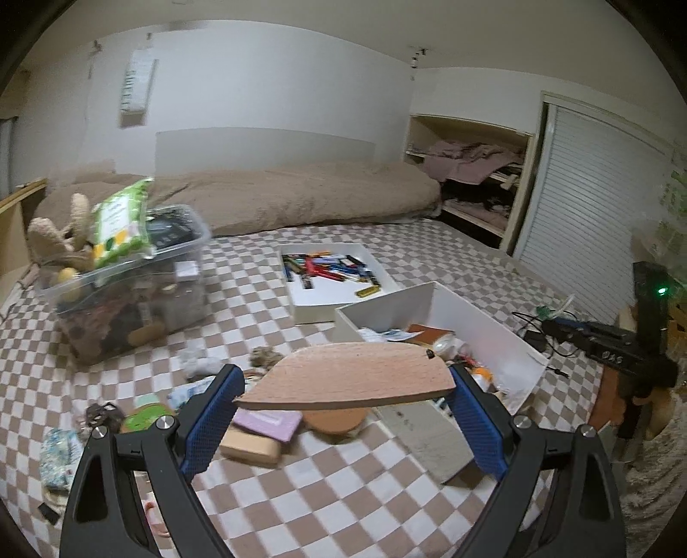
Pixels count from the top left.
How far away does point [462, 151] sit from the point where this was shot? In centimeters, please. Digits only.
119.8

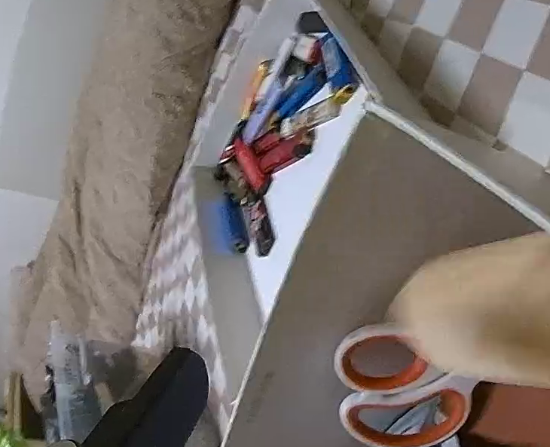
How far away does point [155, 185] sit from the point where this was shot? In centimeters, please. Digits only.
82.6

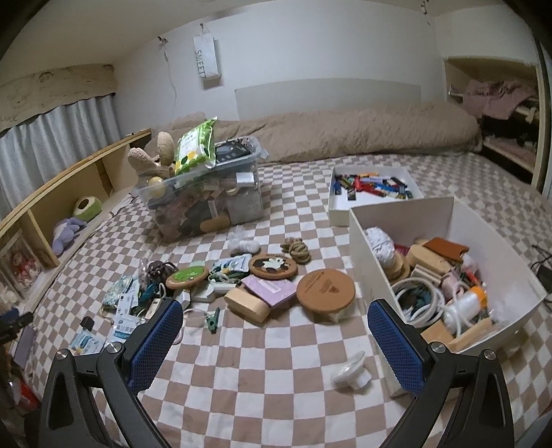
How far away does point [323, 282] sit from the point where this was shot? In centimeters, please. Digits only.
35.0

